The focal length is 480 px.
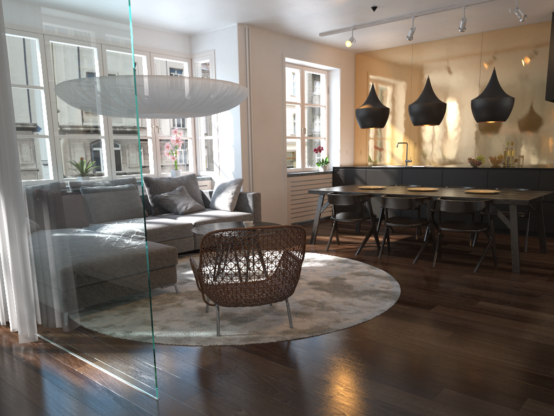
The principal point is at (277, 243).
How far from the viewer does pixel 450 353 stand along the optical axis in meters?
2.72

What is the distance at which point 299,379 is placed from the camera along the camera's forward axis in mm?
2454

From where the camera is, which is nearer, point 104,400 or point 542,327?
point 104,400

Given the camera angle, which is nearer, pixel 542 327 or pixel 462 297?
pixel 542 327

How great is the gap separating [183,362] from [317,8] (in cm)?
462

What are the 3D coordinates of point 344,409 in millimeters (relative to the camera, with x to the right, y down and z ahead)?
(307, 746, 2163)

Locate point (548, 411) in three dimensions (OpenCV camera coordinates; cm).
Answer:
(120, 74, 211)

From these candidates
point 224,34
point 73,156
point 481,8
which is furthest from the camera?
point 224,34

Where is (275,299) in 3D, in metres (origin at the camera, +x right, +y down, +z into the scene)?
(-0.01, 0.35, 3.02)

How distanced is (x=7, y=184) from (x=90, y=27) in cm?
108

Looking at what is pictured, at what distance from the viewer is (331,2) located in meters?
5.41

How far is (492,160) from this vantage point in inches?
278

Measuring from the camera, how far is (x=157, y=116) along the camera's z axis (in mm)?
4004

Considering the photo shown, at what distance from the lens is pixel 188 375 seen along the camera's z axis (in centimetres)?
252

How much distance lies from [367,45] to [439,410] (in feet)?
22.3

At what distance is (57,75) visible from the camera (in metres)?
2.42

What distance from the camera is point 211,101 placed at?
3.44 metres

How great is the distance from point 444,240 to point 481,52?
2.99 meters

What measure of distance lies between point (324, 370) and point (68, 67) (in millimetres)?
2005

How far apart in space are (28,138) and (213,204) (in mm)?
3386

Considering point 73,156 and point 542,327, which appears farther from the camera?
point 542,327

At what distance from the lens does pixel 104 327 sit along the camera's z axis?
2.51 metres

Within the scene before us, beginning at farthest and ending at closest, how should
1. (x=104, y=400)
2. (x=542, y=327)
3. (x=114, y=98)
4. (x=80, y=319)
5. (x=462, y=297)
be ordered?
1. (x=462, y=297)
2. (x=542, y=327)
3. (x=80, y=319)
4. (x=104, y=400)
5. (x=114, y=98)
